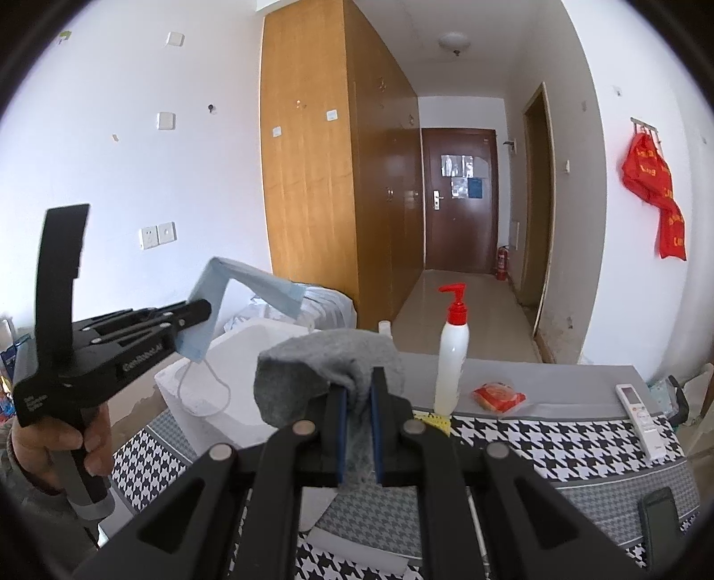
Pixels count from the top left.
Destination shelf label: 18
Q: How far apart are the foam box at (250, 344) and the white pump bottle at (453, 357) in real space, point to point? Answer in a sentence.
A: The white pump bottle at (453, 357) lies at a distance from the foam box at (250, 344) of about 26.8cm.
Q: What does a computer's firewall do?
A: Blocks unwanted network traffic
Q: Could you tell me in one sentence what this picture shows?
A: A gripper holds a grey cloth over a patterned table in a room, while a hand on the left holds another gripper with a light blue face mask.
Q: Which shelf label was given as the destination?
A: The destination shelf label is 18.
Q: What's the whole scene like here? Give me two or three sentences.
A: This is an indoor room with white walls, a tall wooden wardrobe and a hallway leading to a dark brown door. In front is a table with a black-and-white patterned covering, holding a white container and a few small items. Red bags hang on the wall to the right.
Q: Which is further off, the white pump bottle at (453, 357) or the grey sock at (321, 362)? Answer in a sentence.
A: Of the white pump bottle at (453, 357) and the grey sock at (321, 362), the one with the larger depth is the white pump bottle.
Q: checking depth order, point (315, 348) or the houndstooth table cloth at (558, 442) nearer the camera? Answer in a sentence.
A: Of point (315, 348) and the houndstooth table cloth at (558, 442), the shallower in depth is point (315, 348).
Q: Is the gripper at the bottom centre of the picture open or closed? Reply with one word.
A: Closed
